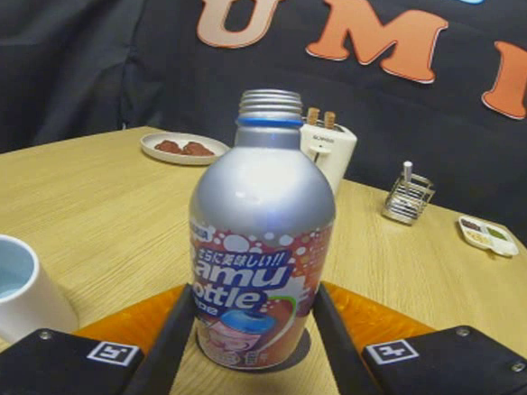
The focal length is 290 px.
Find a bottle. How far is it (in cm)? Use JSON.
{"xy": [260, 248], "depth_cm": 10.8}
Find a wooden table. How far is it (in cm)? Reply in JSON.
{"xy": [85, 203], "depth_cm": 36.8}
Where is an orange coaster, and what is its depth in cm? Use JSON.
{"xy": [383, 319], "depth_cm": 9.9}
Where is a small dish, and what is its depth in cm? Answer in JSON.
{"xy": [488, 235], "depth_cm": 42.7}
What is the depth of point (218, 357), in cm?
13.6
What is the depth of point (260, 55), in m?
0.783
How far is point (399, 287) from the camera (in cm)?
29.6
